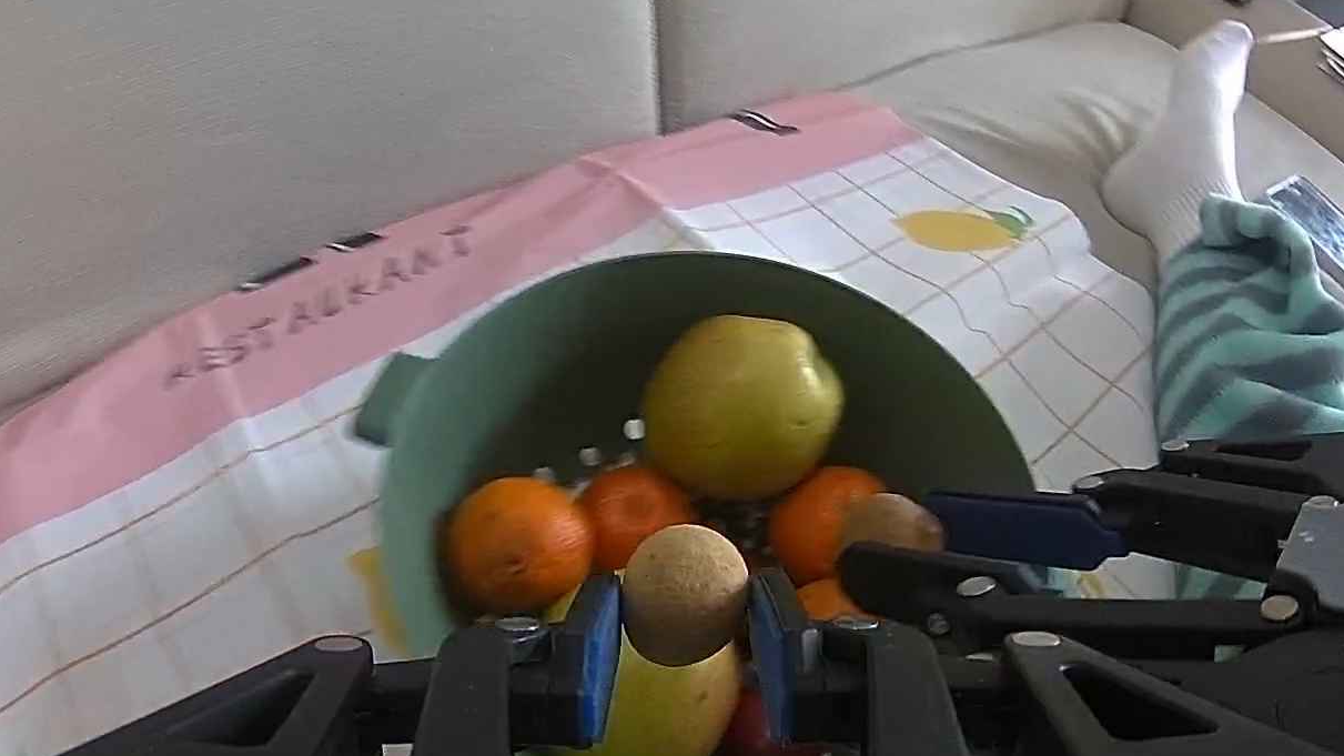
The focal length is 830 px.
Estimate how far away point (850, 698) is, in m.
0.100
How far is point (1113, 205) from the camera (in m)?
0.526
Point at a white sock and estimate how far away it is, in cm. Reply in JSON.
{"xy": [1180, 164], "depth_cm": 48.5}
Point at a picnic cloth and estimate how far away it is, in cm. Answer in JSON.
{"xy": [169, 521], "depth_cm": 27.9}
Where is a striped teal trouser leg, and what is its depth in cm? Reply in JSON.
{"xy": [1260, 355], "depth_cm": 31.9}
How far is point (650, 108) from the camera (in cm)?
52.8
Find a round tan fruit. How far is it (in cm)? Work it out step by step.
Position in the image: (687, 575)
Edge pixels: (681, 666), (688, 524)
Size in the image = √((688 - 681)² + (666 - 524)²) = 142 px
Physical size ≈ 2.5 cm
Depth = focal length × physical size / size in the image = 830 × 2.5 / 142 = 14.6 cm
